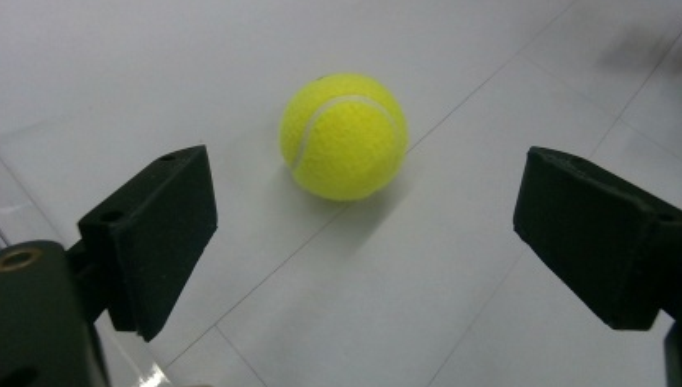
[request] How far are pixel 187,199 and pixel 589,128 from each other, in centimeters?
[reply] About 29.0 centimeters
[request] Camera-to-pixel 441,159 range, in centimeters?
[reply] About 22.9 centimeters
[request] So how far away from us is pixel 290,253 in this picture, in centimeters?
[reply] About 18.5 centimeters
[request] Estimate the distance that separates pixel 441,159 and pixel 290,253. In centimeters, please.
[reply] About 11.4 centimeters
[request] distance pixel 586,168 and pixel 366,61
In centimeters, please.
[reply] About 21.0 centimeters
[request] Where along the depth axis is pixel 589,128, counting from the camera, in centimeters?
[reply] About 26.4 centimeters
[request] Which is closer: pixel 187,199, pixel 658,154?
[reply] Pixel 187,199
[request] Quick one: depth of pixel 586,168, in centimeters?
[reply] About 8.0 centimeters
